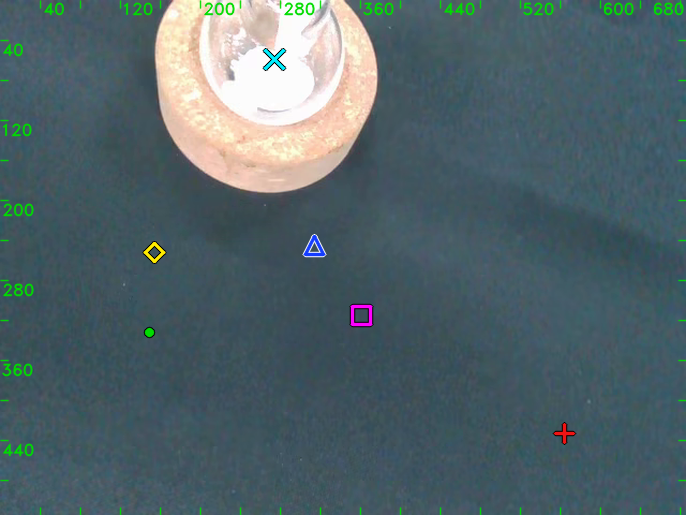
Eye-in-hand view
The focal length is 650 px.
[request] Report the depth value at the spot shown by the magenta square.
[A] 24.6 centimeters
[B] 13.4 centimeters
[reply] A
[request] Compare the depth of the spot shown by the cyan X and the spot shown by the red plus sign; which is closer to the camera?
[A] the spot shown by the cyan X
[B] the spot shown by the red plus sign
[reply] A
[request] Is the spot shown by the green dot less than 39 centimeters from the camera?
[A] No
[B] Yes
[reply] B
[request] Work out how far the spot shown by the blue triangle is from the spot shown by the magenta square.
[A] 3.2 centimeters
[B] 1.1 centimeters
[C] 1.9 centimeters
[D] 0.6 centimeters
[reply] A
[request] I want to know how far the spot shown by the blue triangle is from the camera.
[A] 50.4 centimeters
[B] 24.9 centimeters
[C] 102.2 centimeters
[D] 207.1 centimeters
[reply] B
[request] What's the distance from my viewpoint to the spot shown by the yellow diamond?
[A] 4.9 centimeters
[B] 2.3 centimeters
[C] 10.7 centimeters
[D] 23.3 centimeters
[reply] D
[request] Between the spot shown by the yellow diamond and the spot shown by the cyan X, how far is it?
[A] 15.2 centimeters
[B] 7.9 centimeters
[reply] B
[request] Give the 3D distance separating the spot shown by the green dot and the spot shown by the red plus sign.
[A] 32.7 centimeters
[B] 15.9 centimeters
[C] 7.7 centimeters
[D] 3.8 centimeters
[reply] B
